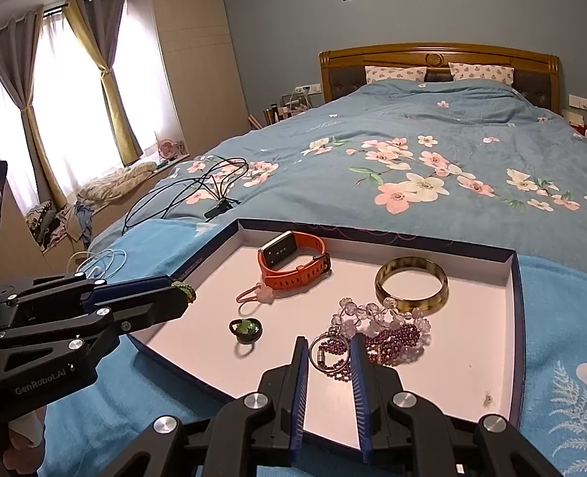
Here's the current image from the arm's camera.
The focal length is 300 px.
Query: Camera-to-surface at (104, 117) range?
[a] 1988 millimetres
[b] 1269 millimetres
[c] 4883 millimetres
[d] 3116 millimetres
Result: [a] 1988 millimetres
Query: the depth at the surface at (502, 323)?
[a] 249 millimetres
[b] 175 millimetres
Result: [b] 175 millimetres
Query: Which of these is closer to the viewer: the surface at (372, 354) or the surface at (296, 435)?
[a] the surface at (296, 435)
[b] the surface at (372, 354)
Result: [a] the surface at (296, 435)
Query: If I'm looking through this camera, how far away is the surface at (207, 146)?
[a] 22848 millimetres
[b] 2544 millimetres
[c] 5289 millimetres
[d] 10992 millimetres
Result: [b] 2544 millimetres
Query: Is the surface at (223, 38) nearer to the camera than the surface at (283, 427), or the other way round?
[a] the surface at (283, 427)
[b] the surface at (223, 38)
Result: [a] the surface at (283, 427)
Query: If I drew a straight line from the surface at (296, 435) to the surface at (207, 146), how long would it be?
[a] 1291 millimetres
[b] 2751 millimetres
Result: [b] 2751 millimetres
